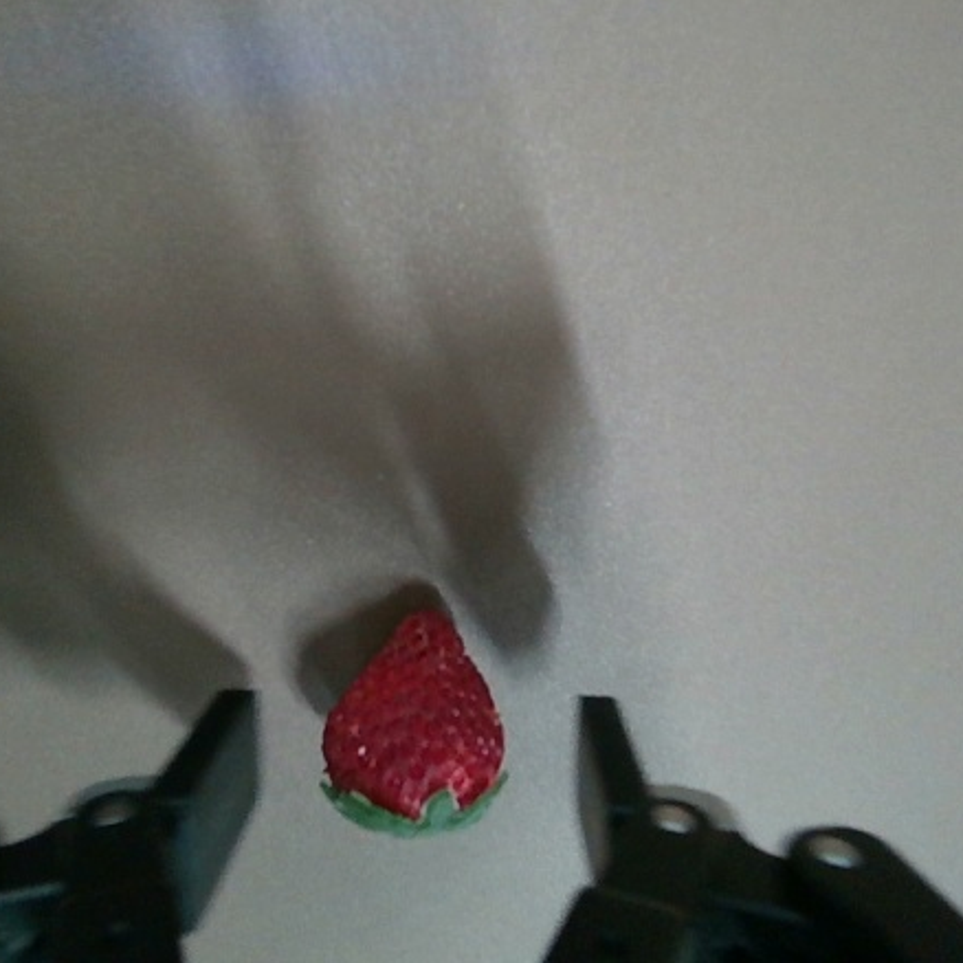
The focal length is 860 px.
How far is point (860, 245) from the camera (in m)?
0.14
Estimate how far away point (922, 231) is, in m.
0.14
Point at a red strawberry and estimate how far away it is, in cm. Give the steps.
Position in the image: (412, 737)
Opposite edges: (358, 822), (478, 672)
Size in pixels = √((478 - 358)² + (822 - 672)²) = 192 px
Physical size ≈ 3.1 cm
Depth = focal length × physical size / size in pixels = 860 × 3.1 / 192 = 13.9 cm
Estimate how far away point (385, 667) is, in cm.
14.4
